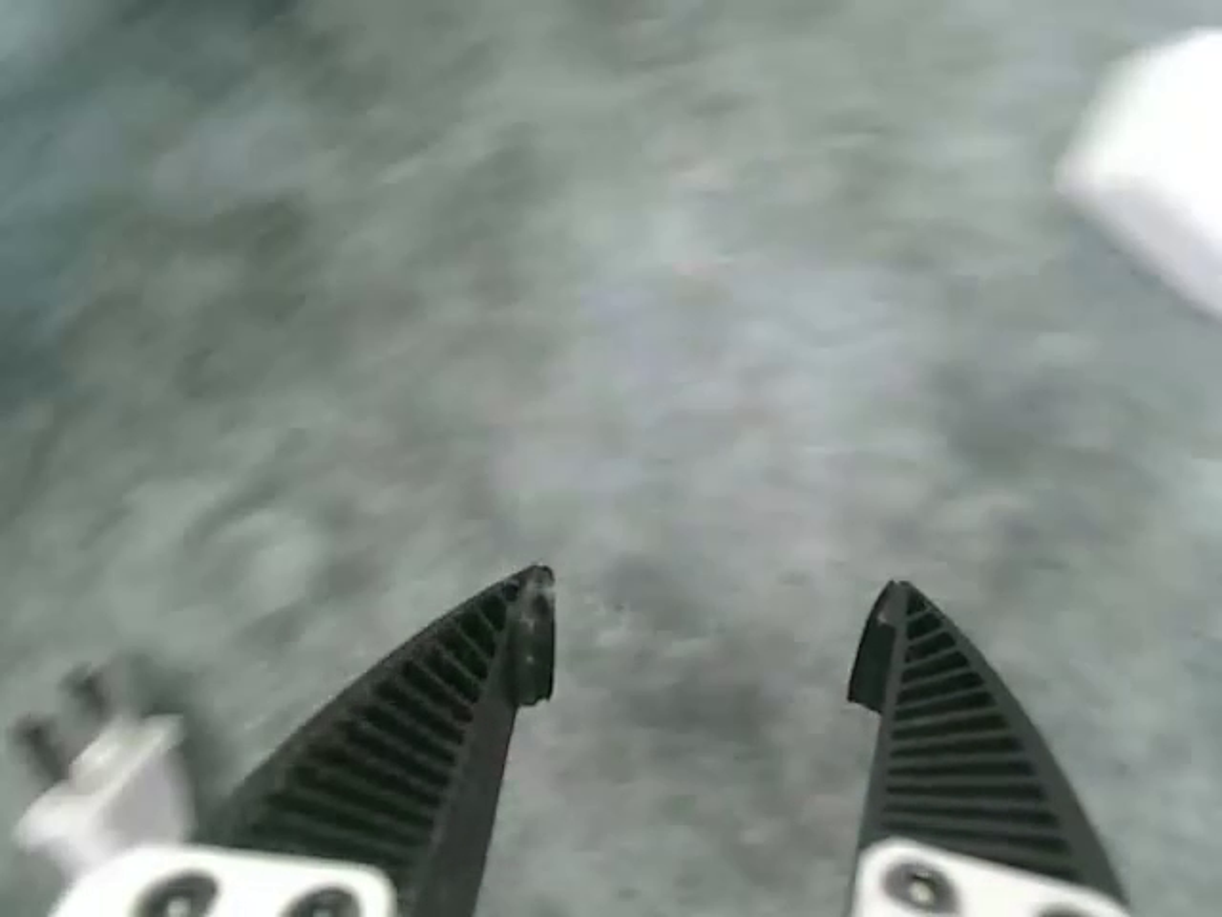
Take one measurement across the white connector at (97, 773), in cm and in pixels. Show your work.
Physical size ≈ 2.4 cm
Endpoints: (39, 773), (184, 773)
Size in pixels = 184 - 39 = 145 px
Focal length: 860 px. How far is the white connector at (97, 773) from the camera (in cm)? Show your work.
Depth = focal length × physical size / size in pixels = 860 × 2.4 / 145 = 14.2 cm
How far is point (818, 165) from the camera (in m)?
0.157
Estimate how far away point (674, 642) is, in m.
0.159
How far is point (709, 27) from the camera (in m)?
0.153
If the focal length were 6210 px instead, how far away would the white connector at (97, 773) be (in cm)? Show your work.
Depth = focal length × physical size / size in pixels = 6210 × 2.4 / 145 = 102.8 cm
